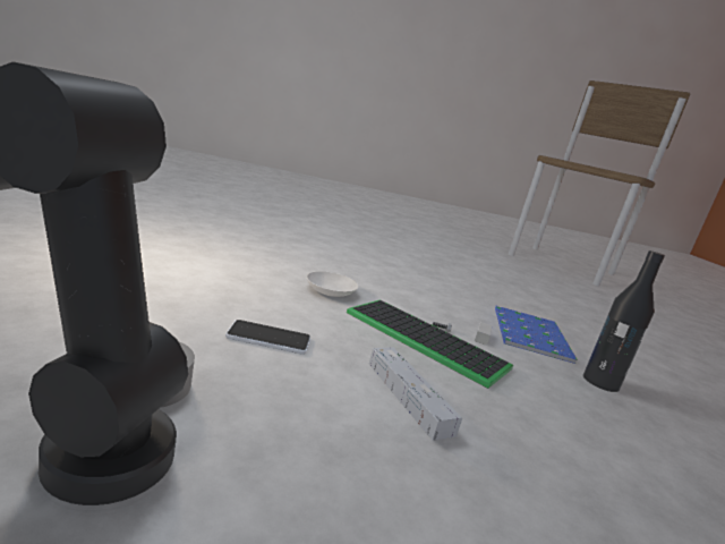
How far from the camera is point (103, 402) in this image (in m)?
0.42

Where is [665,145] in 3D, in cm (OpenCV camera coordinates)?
(134.7, -56.1, 203.0)

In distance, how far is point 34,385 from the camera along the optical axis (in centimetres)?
43.4

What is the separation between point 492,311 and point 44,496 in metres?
1.09

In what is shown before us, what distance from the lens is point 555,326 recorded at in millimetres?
1254

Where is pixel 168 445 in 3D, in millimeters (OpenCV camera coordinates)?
(-214, 192, 504)

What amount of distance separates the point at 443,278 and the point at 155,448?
1138 millimetres

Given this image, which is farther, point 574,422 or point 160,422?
point 574,422

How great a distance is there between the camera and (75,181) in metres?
0.38

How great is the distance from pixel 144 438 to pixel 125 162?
0.29 meters

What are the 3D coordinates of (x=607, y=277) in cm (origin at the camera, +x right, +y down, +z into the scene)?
(115.0, 2.4, 214.1)

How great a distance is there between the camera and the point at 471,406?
789 mm

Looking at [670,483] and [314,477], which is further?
[670,483]

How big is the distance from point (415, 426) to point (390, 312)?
0.40m

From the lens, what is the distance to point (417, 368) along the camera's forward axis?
2.868 ft

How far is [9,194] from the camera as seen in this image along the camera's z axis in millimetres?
1335

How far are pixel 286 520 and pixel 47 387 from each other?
0.895ft

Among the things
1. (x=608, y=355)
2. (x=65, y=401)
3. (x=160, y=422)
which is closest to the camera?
(x=65, y=401)

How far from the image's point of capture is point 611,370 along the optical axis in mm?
953

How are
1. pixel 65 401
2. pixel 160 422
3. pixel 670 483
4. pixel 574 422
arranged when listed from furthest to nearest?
1. pixel 574 422
2. pixel 670 483
3. pixel 160 422
4. pixel 65 401

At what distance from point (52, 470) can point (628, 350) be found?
3.213 ft

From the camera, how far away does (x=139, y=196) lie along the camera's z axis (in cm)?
164.2
